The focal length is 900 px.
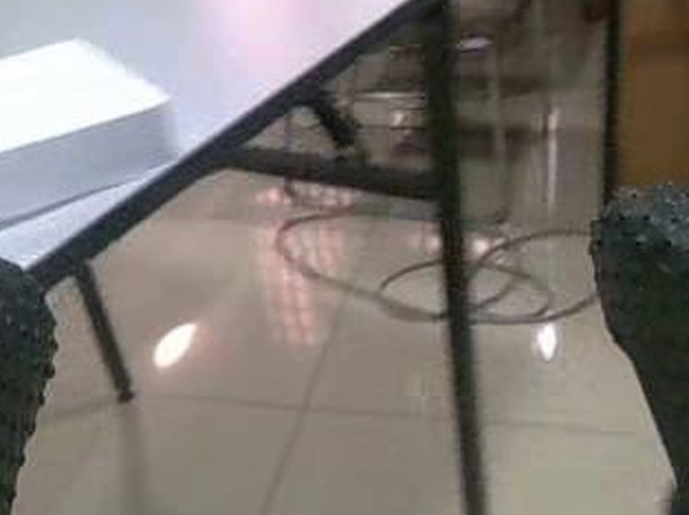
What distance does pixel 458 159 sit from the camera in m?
0.834

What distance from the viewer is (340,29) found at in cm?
60.2

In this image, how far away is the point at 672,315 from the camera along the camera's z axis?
0.296 ft

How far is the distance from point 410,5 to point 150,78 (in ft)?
0.683

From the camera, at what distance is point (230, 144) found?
19.30 inches

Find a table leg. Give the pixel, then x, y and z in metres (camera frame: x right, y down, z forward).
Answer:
(452, 287), at (0.104, 0.028, 0.894)

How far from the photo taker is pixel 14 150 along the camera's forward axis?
39.4 centimetres

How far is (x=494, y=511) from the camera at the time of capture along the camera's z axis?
1120 millimetres

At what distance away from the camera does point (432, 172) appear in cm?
84.1

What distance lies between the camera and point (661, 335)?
9.2 cm

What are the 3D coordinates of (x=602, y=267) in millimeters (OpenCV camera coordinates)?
(29, 1, 104)

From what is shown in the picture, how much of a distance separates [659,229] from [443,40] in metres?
0.708

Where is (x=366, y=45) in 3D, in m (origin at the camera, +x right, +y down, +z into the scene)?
(0.014, -0.144, 0.604)
